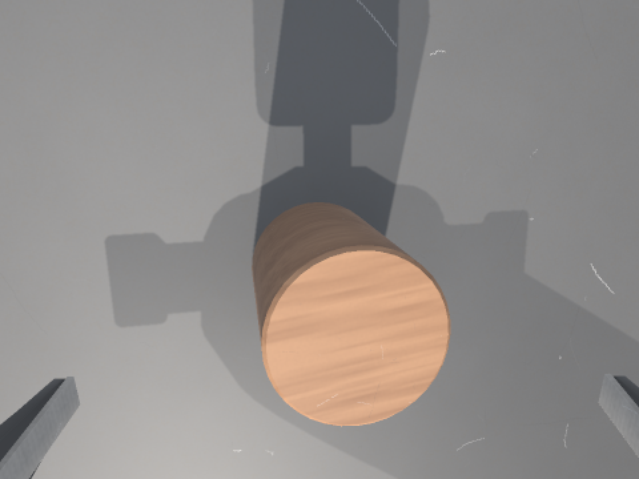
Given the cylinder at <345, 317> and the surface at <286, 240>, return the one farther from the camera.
The surface at <286, 240>.
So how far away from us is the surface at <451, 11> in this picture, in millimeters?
That's 162 mm.
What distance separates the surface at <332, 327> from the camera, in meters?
0.11 m or so.
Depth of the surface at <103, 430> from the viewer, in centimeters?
Around 17 cm.
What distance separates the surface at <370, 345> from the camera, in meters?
It's about 0.11 m away.
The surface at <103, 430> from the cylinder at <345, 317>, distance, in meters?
Somewhere around 0.11 m.
